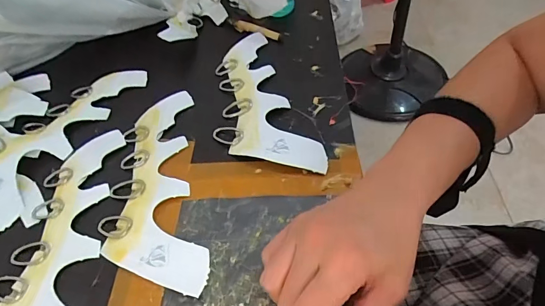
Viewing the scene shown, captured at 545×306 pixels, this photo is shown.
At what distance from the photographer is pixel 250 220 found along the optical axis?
0.323 m

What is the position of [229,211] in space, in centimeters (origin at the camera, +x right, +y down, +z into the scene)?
(-3.7, 5.1, 33.1)

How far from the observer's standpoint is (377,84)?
1395 mm

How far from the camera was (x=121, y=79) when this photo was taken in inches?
17.76

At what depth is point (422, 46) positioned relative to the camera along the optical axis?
61.35 inches

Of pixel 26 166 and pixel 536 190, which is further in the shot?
pixel 536 190

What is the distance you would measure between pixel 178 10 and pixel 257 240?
0.340 meters

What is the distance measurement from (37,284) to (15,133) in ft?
0.605

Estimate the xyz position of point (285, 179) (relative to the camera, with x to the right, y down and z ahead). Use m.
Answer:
(0.012, 0.025, 0.346)

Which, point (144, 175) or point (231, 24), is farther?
point (231, 24)

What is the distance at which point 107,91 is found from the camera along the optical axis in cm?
44.5

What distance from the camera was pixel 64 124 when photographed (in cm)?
41.2

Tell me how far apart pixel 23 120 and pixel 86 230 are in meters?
0.187

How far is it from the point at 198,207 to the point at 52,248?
127 millimetres

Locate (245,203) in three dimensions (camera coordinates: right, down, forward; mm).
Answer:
(-24, 45, 334)

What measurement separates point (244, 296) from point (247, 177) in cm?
10.9

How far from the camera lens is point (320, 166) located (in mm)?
349

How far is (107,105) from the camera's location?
1.404 ft

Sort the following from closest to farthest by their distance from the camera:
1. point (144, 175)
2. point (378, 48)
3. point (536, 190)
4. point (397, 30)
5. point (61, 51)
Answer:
point (144, 175)
point (61, 51)
point (536, 190)
point (397, 30)
point (378, 48)

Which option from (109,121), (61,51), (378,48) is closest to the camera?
(109,121)

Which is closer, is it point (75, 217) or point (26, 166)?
point (75, 217)

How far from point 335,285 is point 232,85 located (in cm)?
28.1

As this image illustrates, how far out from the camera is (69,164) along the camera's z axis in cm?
37.4
